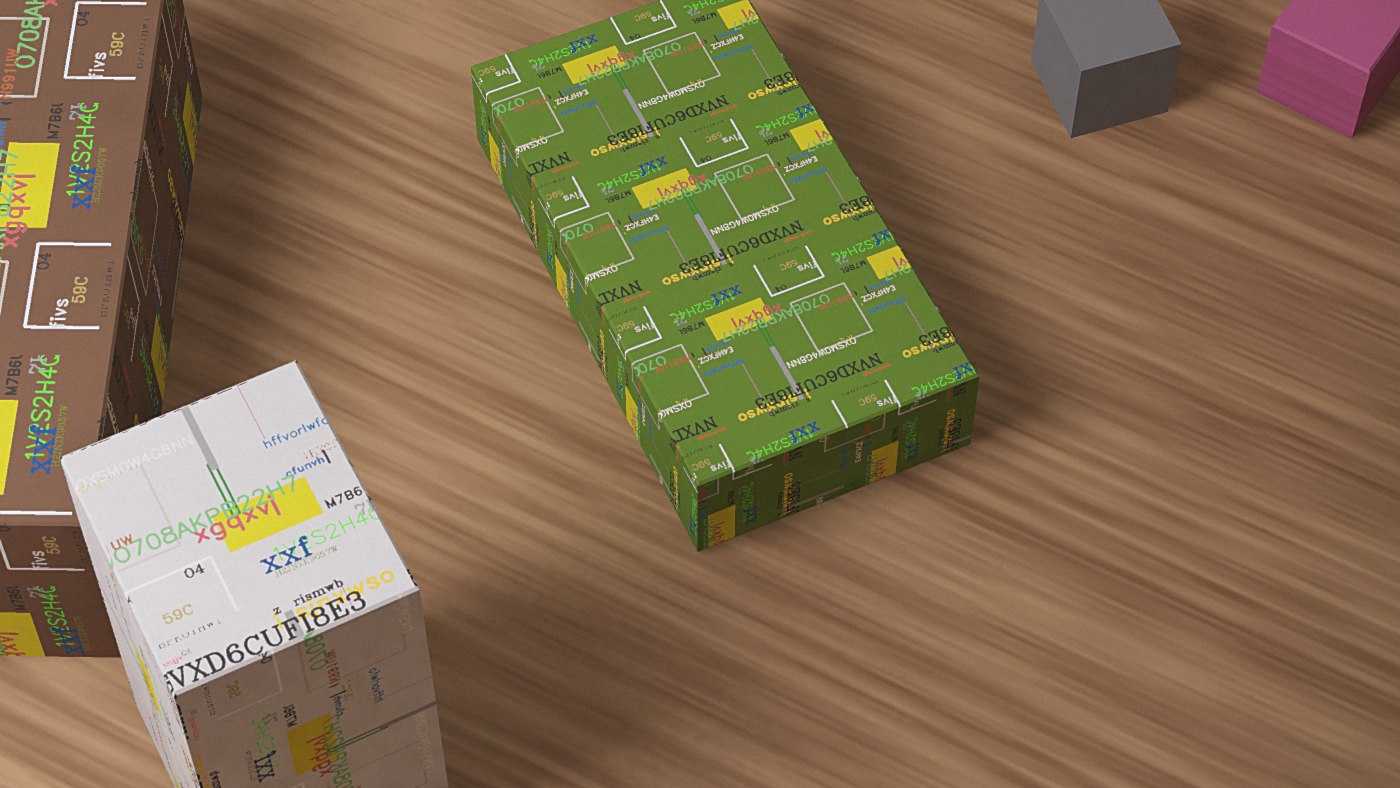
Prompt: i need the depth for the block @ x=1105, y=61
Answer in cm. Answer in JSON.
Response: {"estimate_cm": 99.1}

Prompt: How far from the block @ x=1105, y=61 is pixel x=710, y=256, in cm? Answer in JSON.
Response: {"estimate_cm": 14.6}

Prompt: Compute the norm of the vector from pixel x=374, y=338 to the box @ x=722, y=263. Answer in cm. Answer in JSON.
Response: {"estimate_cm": 11.3}

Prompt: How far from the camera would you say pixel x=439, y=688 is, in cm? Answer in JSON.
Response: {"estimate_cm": 90.7}

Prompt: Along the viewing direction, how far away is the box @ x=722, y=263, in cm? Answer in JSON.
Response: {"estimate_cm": 94.3}

